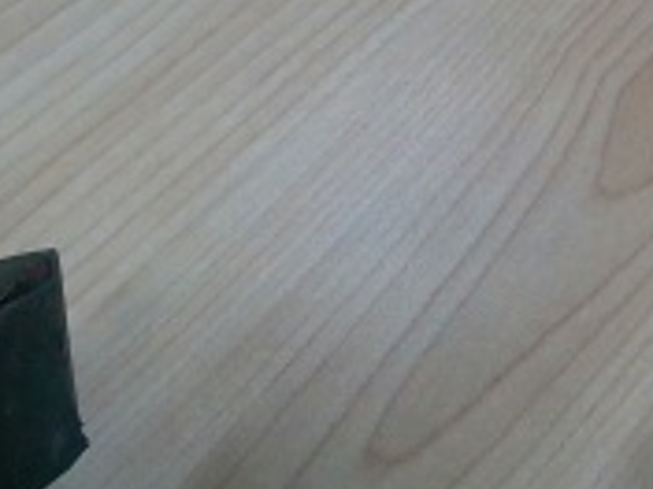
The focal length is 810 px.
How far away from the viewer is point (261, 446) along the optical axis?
0.12m

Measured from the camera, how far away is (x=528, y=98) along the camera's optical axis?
0.475 feet

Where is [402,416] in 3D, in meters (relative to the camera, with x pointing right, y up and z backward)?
(0.011, -0.025, -0.116)

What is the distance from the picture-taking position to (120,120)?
0.15m

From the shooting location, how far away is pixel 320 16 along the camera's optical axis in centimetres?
16.0

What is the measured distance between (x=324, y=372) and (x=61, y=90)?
0.254 ft

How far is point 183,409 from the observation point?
12.0 centimetres

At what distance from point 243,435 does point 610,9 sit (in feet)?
0.35

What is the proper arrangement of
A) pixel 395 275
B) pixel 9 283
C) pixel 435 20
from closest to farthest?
pixel 9 283
pixel 395 275
pixel 435 20

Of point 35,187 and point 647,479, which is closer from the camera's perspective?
point 647,479

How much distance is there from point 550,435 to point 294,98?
7.6 cm

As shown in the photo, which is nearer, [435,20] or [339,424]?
[339,424]

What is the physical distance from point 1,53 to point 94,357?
7.1 centimetres

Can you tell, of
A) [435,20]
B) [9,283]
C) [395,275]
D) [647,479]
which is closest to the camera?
[9,283]

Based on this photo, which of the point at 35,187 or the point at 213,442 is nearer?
the point at 213,442

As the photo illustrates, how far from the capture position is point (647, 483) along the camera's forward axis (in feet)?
0.35

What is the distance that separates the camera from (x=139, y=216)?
139mm

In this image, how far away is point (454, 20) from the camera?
157 millimetres

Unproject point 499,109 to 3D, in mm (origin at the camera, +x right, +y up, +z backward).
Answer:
(31, 24, -144)

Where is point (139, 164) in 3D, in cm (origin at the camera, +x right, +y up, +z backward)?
(-3.3, 1.4, -14.5)

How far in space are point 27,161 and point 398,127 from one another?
6.6 centimetres

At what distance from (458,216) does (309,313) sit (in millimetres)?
30

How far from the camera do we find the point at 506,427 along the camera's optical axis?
114mm
